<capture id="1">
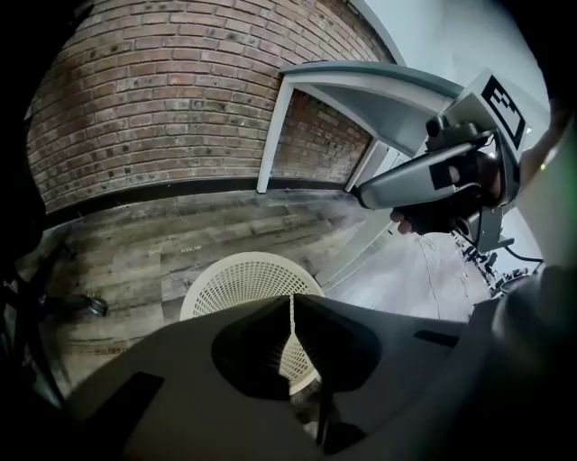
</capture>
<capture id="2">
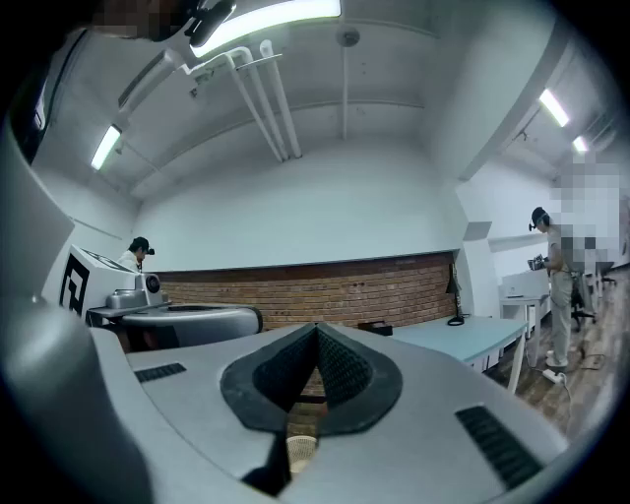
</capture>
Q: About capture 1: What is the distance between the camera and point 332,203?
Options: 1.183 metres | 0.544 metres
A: 1.183 metres
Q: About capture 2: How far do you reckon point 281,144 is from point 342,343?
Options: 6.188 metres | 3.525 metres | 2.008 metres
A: 2.008 metres
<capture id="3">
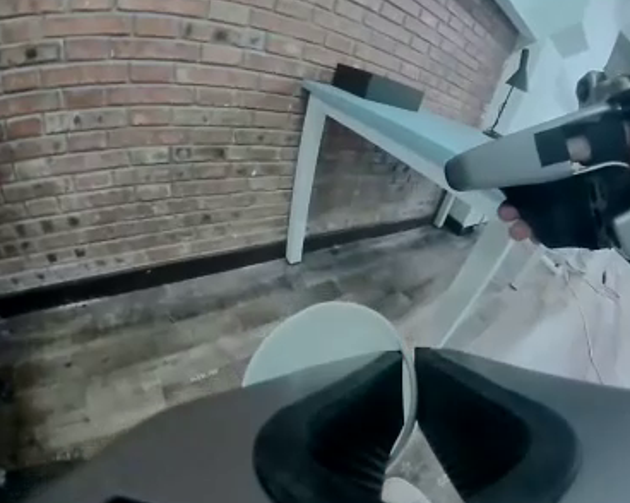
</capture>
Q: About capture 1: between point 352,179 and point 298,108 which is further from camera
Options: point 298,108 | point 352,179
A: point 352,179
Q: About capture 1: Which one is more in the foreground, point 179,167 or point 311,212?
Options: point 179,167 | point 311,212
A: point 179,167
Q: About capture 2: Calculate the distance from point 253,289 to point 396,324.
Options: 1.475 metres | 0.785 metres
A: 1.475 metres
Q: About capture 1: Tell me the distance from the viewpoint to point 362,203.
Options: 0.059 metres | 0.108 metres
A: 0.108 metres
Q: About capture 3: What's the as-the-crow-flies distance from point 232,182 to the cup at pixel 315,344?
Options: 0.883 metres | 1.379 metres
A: 0.883 metres
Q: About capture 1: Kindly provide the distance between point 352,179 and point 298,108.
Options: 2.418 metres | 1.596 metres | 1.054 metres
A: 1.054 metres
